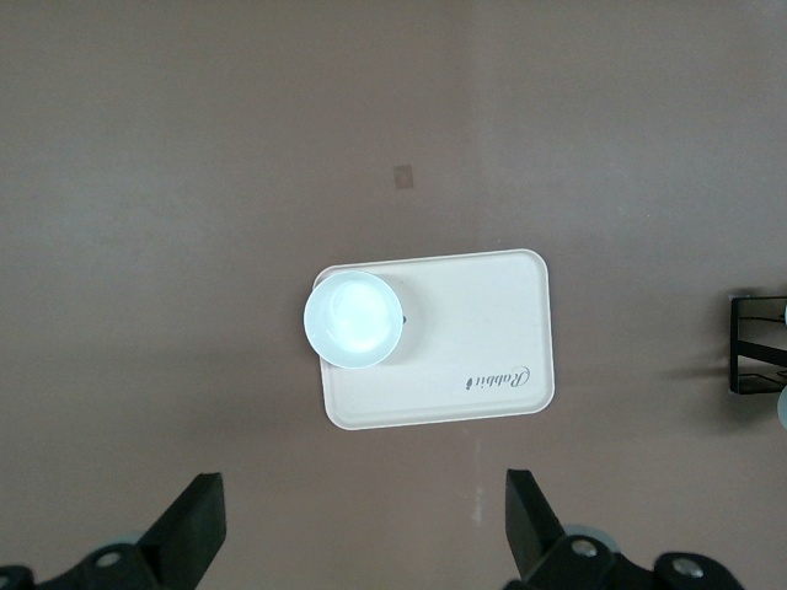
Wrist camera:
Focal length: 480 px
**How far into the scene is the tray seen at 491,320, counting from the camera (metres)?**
0.628m

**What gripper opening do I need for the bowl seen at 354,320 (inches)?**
4.7in

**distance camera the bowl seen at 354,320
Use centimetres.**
61.0cm

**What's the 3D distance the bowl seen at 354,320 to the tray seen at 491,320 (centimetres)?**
17.9cm

